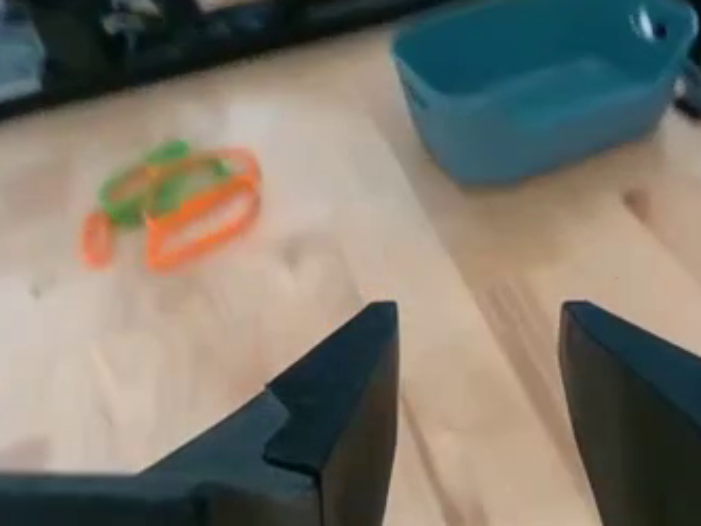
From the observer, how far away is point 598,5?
15.55 inches

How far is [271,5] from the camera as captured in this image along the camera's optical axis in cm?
49.4

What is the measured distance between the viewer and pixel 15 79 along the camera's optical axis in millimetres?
489

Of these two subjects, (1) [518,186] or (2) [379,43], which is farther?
(2) [379,43]

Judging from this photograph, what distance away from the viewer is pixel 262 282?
33.8cm

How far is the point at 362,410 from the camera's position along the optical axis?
73 mm

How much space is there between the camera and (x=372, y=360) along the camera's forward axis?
8.2 cm

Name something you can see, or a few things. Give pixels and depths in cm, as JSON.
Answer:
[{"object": "teal basket", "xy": [543, 68], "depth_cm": 41.9}]

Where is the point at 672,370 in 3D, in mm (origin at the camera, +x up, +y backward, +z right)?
(-13, -76, 37)

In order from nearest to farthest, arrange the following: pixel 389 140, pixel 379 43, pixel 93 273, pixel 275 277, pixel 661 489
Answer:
1. pixel 661 489
2. pixel 275 277
3. pixel 93 273
4. pixel 389 140
5. pixel 379 43

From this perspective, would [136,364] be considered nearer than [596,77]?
Yes

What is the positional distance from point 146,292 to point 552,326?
19.5 cm

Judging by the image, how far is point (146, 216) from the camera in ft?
1.275

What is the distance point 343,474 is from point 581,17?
403 mm

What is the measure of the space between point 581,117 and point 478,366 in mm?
142

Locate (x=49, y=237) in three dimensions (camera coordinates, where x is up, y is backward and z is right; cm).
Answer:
(1.5, -39.4, -16.4)

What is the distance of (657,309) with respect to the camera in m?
0.283

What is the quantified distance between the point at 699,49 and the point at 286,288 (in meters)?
0.469
